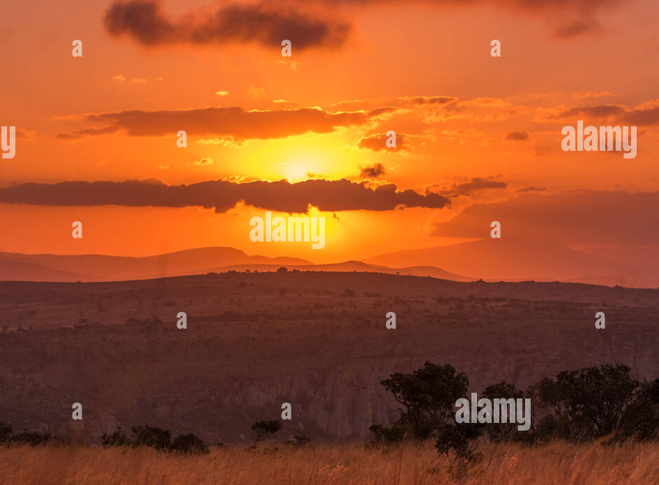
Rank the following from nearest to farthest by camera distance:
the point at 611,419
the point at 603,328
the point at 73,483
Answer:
the point at 73,483
the point at 611,419
the point at 603,328

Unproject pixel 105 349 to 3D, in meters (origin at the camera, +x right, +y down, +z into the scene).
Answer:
(-20.85, 10.01, 67.54)

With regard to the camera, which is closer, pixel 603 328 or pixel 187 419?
pixel 187 419

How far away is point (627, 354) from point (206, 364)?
3698cm

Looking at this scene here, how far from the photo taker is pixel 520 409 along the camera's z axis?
94.8 ft

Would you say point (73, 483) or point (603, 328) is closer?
point (73, 483)

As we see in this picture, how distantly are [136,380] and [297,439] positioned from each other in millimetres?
32672

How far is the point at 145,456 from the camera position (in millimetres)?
14068

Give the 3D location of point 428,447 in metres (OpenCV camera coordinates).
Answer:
(2.32, 4.83, 17.43)

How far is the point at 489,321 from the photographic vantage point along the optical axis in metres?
80.5

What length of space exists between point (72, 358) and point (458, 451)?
186 feet

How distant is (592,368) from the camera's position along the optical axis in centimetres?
2501

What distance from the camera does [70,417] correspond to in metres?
49.3

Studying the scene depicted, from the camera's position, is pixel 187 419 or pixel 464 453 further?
pixel 187 419

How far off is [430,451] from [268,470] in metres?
5.32

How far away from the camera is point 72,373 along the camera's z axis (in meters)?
59.4

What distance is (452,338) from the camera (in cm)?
7056

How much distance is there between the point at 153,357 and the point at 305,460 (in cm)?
5414

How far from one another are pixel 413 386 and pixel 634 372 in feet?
139

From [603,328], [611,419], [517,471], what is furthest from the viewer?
[603,328]

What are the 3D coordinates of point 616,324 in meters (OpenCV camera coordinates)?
(29.53, 8.52, 77.74)

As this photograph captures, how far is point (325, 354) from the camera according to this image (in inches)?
2648

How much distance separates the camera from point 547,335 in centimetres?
7083
